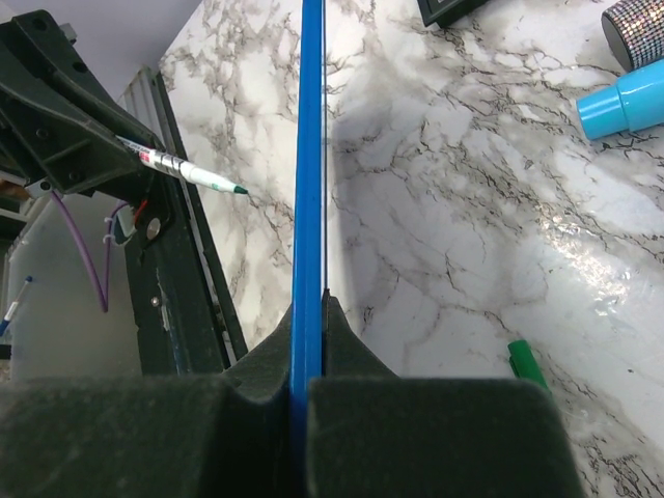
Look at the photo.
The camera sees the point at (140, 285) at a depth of 52.0 cm.
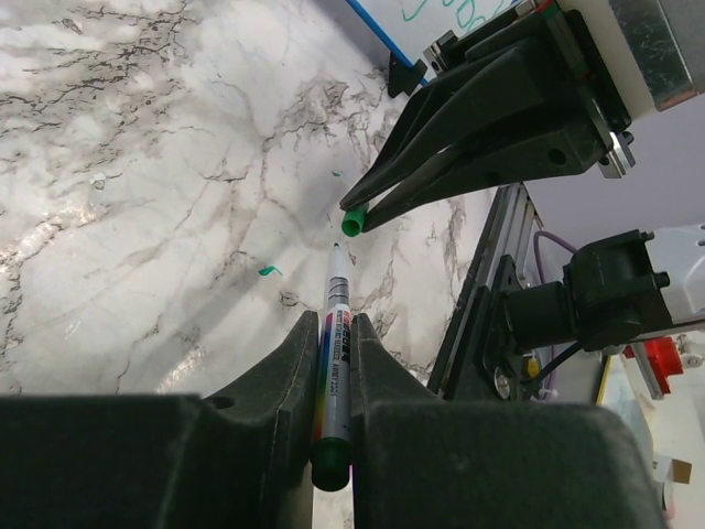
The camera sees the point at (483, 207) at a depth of 52.5 cm.
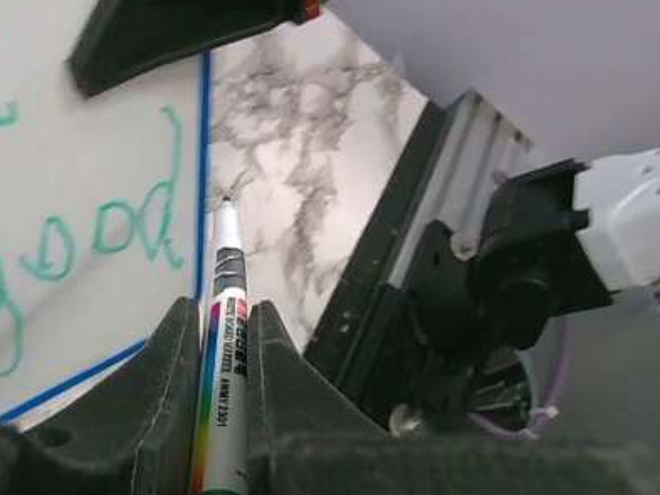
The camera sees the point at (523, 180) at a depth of 42.6 cm.
